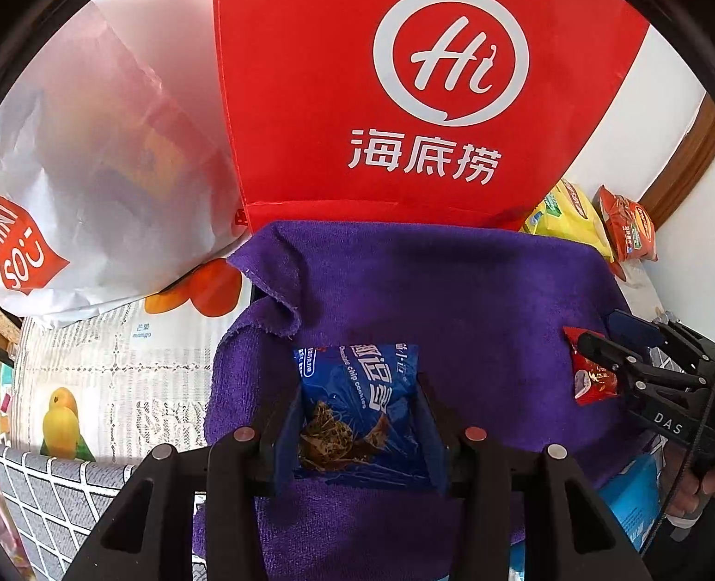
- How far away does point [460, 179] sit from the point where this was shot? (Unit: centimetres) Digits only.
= 16.5
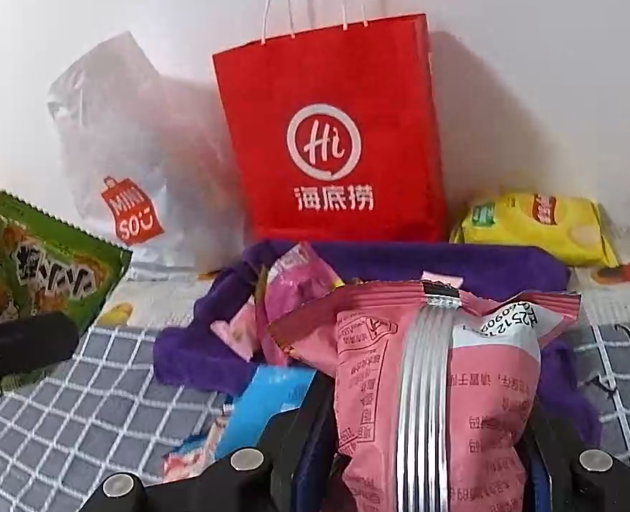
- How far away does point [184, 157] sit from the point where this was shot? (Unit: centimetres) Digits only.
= 51.6
